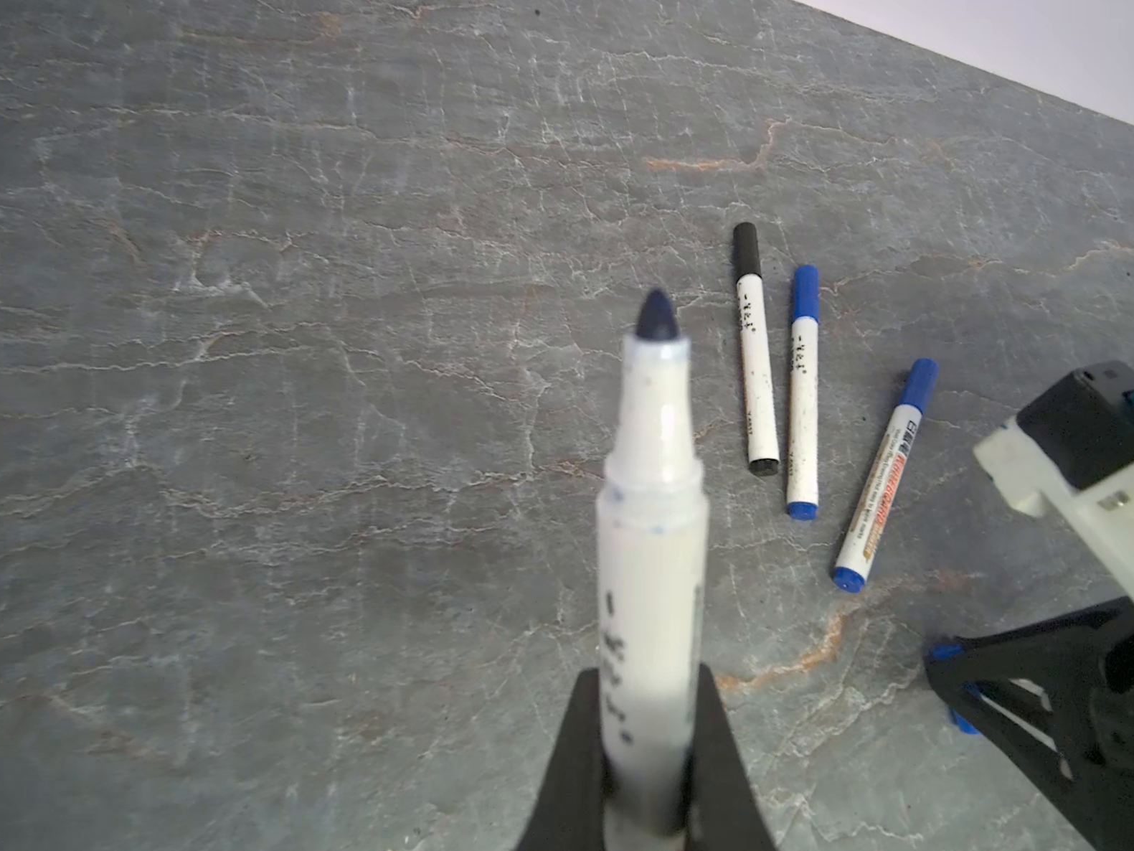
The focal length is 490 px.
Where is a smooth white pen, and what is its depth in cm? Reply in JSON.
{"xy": [764, 453], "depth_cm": 23.4}
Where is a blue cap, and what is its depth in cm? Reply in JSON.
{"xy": [927, 369], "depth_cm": 27.7}
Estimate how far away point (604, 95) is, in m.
0.298
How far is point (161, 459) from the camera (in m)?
0.183
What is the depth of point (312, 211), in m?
0.228
